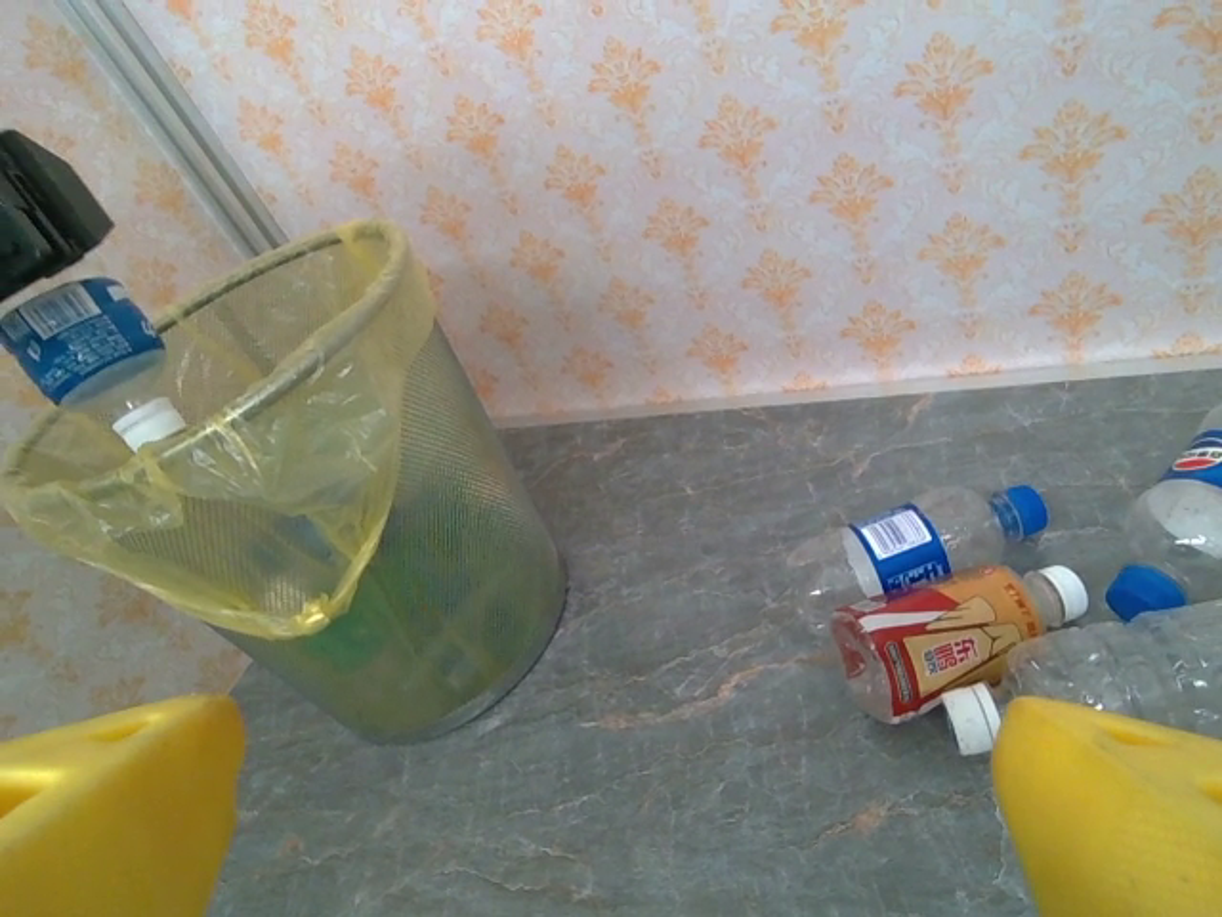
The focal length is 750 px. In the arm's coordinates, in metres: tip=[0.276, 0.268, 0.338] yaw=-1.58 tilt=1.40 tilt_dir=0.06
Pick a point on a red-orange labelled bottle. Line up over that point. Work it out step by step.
Red-orange labelled bottle: at (946, 640)
Spot straight below the gripper: below the picture
Gap right in the picture ~ 0.067 m
Gap up in the picture ~ 0.187 m
Picture right, in the arm's axes = (cos(yaw), sin(yaw)) = (cos(-1.58), sin(-1.58)) = (-0.009, -1.000)
Picture up, in the arm's axes = (-sin(yaw), cos(yaw)) = (1.000, -0.009)
Move = gap right * picture right + gap up * picture up = 0.067 * (-0.009, -1.000) + 0.187 * (1.000, -0.009) = (0.186, -0.069) m
Goal = tip + move = (0.276, 0.268) + (0.186, -0.069) = (0.462, 0.199) m
Length of the move = sqrt(0.186**2 + (-0.069)**2) = 0.198 m
Already lined up (within 0.02 m)? 0.198 >= 0.02, so no
